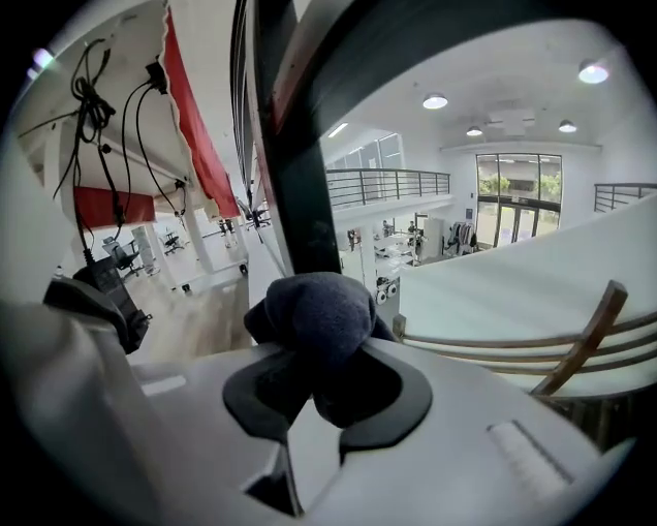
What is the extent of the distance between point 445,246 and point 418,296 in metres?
6.72

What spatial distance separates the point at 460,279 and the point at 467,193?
6.77 metres

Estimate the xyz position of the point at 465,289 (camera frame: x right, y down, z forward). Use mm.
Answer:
(1412, 290, 1294)

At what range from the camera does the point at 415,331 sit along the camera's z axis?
208.6cm

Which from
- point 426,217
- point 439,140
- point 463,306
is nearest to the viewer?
point 463,306

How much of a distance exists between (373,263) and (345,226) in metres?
1.40

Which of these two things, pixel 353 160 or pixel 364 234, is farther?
pixel 353 160

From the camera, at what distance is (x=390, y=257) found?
480.5cm

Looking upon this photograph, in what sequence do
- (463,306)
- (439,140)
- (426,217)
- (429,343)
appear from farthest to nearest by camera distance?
(426,217), (439,140), (429,343), (463,306)

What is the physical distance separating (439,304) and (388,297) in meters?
3.08

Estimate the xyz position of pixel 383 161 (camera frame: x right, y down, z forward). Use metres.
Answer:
(1.991, -3.646, 4.820)

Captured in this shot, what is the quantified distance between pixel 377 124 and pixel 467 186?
5.03 m

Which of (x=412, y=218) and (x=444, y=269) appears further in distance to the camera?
(x=412, y=218)

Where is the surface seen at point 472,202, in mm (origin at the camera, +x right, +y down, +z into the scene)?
(6245, -2593, 4998)

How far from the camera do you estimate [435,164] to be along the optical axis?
5.06 meters

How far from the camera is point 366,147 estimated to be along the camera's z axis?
516.4cm

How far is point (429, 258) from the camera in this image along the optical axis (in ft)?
22.52

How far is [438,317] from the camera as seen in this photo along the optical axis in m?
1.69

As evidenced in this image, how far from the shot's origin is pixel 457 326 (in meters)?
1.47

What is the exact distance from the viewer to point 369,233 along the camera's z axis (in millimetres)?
3798

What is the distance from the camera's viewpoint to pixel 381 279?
4697 mm

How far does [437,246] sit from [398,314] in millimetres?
6347

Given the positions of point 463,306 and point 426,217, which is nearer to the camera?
point 463,306
